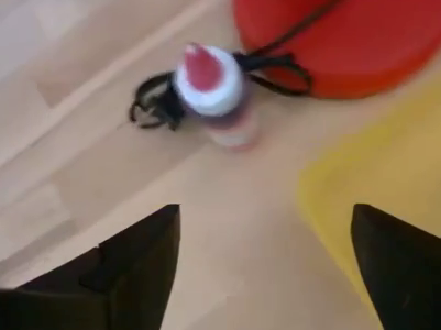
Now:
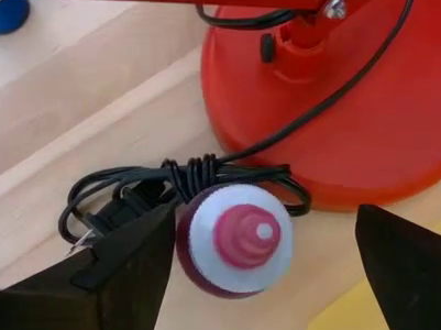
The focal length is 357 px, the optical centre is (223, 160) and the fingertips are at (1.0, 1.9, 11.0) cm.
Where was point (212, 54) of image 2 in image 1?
out of view
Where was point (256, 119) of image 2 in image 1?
[271, 24]
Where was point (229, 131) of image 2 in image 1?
[250, 35]
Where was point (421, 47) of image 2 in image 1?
out of view
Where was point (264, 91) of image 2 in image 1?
[278, 3]
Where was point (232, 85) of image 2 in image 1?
out of view
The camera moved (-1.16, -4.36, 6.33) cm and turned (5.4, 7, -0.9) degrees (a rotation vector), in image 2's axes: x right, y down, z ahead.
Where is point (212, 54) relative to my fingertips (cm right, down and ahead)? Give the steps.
Same point in image 1: out of view, so can't triangulate
Depth by eye ≈ 18.0 cm
Right of the camera = (x - centre x) × depth / focal length = (212 - 223) × 18.0 / 357 = -0.6 cm
Down from the camera = (y - centre y) × depth / focal length = (54 - 160) × 18.0 / 357 = -5.3 cm
Offset = (right, down, depth) - fingertips = (-0.6, -5.3, 18.0) - (1.0, 1.9, 11.0) = (-1.6, -7.2, 7.0) cm
Between the fingers? no
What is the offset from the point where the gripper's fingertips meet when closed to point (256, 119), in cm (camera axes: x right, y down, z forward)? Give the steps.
Same point in image 1: (271, 24)
Lens distortion: small
Corrected for the turn = (271, 24) rotated by (-5.4, -7, 0.9) degrees = (228, 63)
Parallax in y = 63 - 119 = -56 px
Pixels from centre = 63 - 160 = -97 px
Depth = (focal length × move down - pixels from centre × move ahead) / parallax = (357 × (-4.36) - (-97) × 6.33) / (-56) = (-1556.52 - (-614.01)) / (-56) = -942.51 / (-56) = 16.8 cm
Right of the camera = (x - centre x) × depth / focal length = (256 - 223) × 16.8 / 357 = 1.6 cm
Down from the camera = (y - centre y) × depth / focal length = (119 - 160) × 16.8 / 357 = -1.9 cm
Offset = (right, down, depth) - fingertips = (1.6, -1.9, 16.8) - (1.0, 1.9, 11.0) = (0.6, -3.8, 5.8) cm
Between the fingers? no
